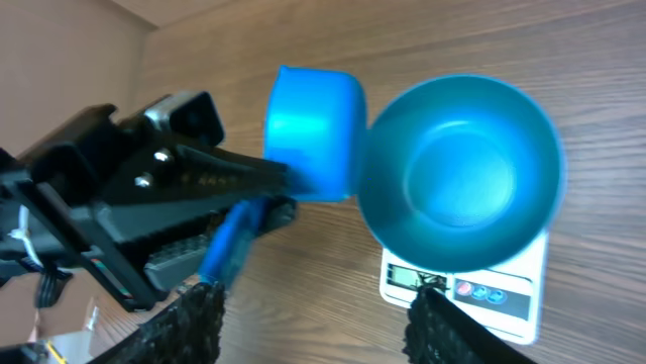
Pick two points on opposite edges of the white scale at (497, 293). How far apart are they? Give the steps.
Real span ≈ 15.4 cm
Opposite edges: (382, 271), (541, 288)
Apparent span = √((541 − 382)² + (288 − 271)²) = 160 px
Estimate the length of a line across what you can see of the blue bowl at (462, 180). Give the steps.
Real span ≈ 16.3 cm
Opposite edges: (447, 271), (480, 76)
Apparent span = √((480 − 447)² + (271 − 76)²) = 198 px
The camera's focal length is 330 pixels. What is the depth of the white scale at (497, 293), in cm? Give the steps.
Depth = focal length × real span ÷ apparent span = 330 × 15.4 ÷ 160 = 31.8 cm
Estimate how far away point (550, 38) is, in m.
0.333
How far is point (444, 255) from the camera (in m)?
0.296
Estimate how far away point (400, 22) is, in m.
0.434
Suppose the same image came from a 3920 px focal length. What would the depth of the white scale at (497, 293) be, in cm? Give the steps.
Depth = focal length × real span ÷ apparent span = 3920 × 15.4 ÷ 160 = 377.3 cm
